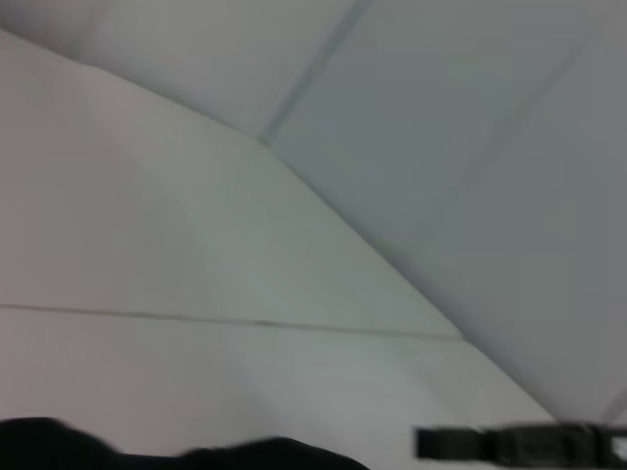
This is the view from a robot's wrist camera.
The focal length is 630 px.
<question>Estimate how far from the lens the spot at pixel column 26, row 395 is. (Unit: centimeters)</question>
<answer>roughly 31.9 centimeters</answer>
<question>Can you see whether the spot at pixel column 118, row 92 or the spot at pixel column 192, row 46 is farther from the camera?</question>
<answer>the spot at pixel column 192, row 46</answer>
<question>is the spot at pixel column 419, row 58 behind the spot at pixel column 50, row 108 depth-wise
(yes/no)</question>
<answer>yes</answer>
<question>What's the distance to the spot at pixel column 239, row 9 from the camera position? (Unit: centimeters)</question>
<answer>roughly 104.6 centimeters</answer>
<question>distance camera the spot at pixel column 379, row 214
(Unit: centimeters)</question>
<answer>roughly 106.4 centimeters</answer>
